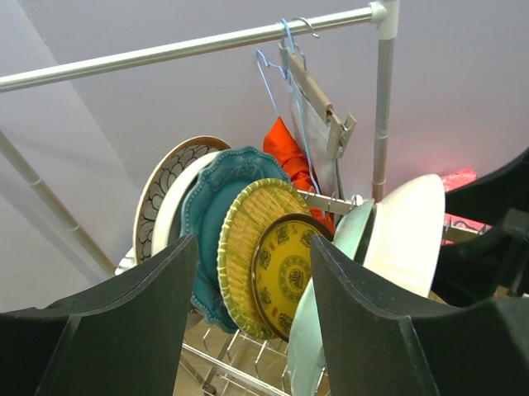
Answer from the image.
I need to know whether the glossy floral plate located at (235,168) is less than 0.3m from the hand's fingertips. Return a boolean.
true
How much approach distance remains between the fingertips and the clothes rail located at (384,21)? Round it. Tell me briefly.
0.35m along the approach axis.
Which way should the end effector shift to line up with the clothes rail located at (384,21), left or right? Tell me briefly.
Looks like right.
